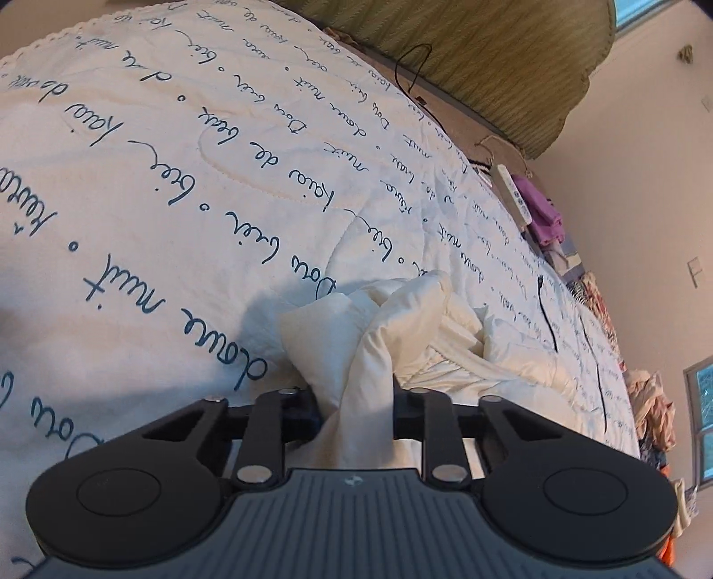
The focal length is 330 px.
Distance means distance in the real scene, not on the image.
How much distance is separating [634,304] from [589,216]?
1.972ft

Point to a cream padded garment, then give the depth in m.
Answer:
[401,321], 0.123 m

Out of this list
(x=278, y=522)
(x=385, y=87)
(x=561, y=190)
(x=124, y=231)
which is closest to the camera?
(x=278, y=522)

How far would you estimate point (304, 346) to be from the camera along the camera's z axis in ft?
0.402

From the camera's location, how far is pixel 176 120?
16.3cm

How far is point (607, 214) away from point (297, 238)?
2094 millimetres

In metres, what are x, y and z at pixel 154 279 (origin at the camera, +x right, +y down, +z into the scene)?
(-0.086, -0.008, 0.128)

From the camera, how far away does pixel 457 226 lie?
1.143 ft

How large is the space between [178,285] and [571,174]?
86.75 inches

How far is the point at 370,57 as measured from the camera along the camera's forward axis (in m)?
0.590

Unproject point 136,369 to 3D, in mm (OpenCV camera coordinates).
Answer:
(-85, 28, 109)

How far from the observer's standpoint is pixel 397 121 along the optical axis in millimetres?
368

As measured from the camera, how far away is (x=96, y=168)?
118mm

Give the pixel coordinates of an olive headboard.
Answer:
(490, 54)

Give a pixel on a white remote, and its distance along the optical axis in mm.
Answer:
(514,193), 756 mm

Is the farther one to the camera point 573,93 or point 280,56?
point 573,93

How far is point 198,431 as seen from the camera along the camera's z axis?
7.2 centimetres

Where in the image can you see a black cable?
(546, 312)

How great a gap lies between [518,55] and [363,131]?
904 millimetres

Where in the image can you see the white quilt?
(178,178)

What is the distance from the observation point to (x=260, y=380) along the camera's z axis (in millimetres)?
146

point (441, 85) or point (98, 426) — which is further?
point (441, 85)
